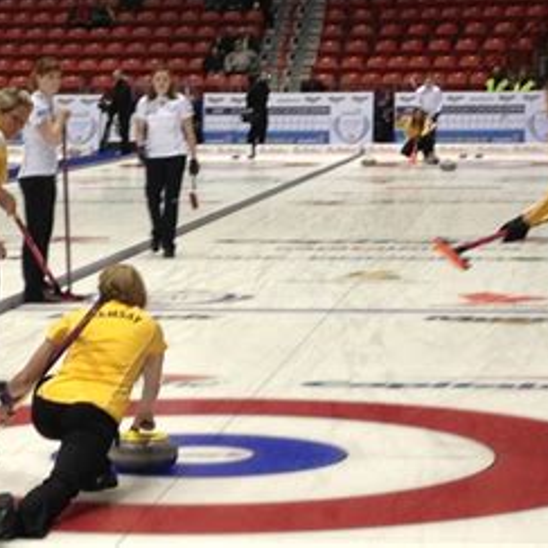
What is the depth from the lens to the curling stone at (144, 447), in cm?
780.5
